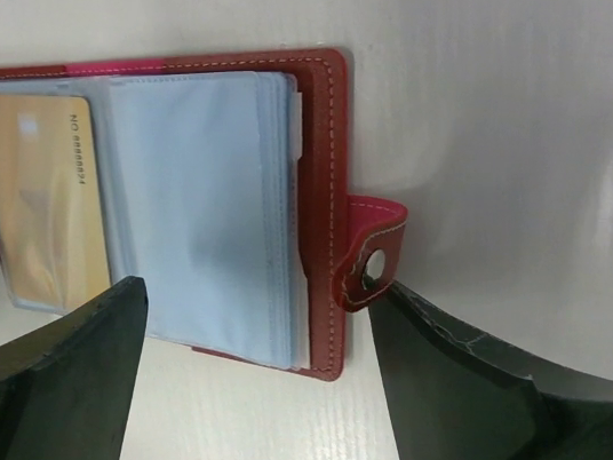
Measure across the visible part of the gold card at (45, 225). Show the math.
True span ≈ 8.8 cm
Edges: (30, 95), (55, 310)
Span in pixels = √((55 - 30)² + (310 - 95)²) = 216 px
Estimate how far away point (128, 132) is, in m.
0.167
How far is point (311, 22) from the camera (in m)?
0.134
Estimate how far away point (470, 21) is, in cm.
11.8
